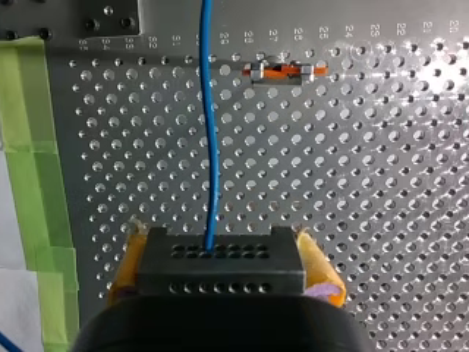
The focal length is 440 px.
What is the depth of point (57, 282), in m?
0.44
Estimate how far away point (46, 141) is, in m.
0.40
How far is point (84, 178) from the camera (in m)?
0.41
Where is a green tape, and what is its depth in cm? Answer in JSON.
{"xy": [18, 56], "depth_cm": 38.2}
